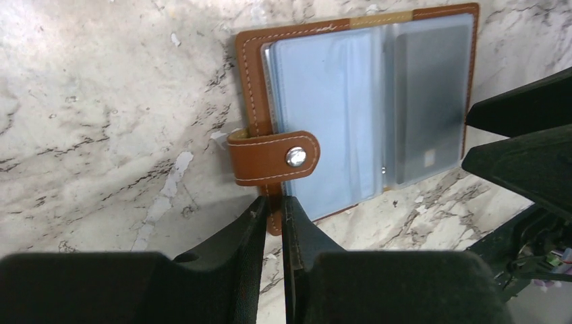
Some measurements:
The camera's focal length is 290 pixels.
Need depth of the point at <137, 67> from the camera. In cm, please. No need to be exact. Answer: about 11 cm
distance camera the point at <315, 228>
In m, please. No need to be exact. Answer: about 0.10 m
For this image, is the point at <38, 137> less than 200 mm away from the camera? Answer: yep
